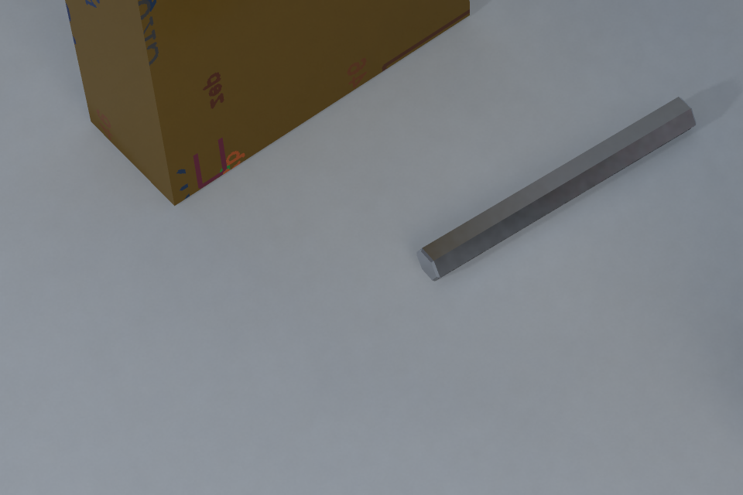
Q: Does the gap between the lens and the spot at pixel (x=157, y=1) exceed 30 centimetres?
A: yes
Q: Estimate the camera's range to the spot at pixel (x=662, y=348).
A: It's about 59.9 centimetres away.
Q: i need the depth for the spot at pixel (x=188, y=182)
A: The depth is 62.8 centimetres.
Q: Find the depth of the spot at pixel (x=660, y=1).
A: About 66.5 centimetres.
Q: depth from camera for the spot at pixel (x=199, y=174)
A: Approximately 62.9 centimetres.
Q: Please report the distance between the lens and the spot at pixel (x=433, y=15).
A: 65.3 centimetres.
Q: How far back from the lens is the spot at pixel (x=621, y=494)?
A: It's roughly 57.6 centimetres from the lens.
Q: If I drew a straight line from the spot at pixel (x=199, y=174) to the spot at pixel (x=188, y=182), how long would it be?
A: It's about 0.3 centimetres.
